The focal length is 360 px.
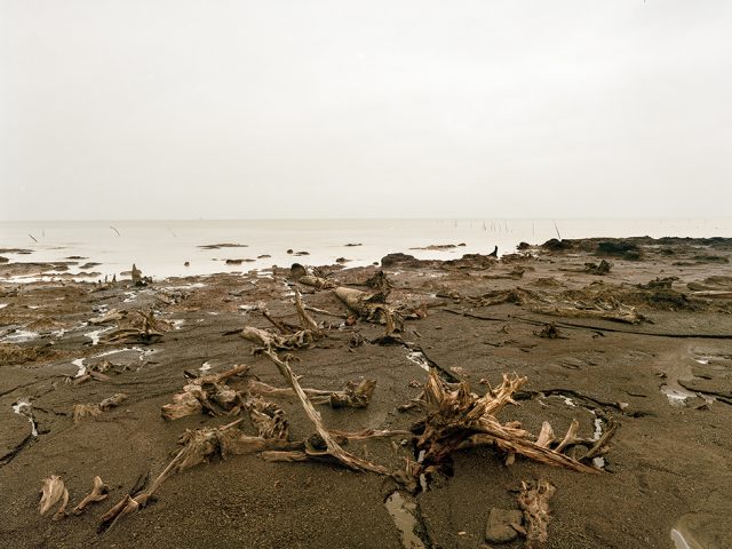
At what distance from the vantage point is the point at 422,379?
20.4 feet

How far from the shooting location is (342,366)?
272 inches

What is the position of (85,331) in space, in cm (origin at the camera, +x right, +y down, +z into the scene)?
(-735, 148, 949)

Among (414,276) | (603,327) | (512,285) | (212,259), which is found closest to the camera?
(603,327)

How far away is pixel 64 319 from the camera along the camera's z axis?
420 inches

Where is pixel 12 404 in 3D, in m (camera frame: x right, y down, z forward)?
(-5.35, 1.96, 5.48)

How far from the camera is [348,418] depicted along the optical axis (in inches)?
196

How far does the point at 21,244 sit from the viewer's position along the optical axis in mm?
48406

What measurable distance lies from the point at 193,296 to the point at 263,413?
10.7 metres

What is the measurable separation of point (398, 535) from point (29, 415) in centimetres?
547

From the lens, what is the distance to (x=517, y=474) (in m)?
3.73

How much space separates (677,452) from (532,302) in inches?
302

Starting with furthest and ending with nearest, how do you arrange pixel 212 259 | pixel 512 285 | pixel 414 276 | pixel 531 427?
pixel 212 259 → pixel 414 276 → pixel 512 285 → pixel 531 427

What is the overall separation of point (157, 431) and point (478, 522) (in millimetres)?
3979

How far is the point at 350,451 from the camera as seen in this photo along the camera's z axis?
4.16m

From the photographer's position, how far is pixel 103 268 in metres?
24.4

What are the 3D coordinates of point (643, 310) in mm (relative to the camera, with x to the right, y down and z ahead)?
(7850, 1020, 10258)

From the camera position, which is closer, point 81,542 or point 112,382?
point 81,542

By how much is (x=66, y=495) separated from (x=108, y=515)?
718mm

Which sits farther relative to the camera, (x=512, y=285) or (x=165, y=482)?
(x=512, y=285)

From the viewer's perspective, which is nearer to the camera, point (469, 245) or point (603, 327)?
point (603, 327)

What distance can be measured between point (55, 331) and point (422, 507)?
10.6m

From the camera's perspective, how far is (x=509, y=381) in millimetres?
4355
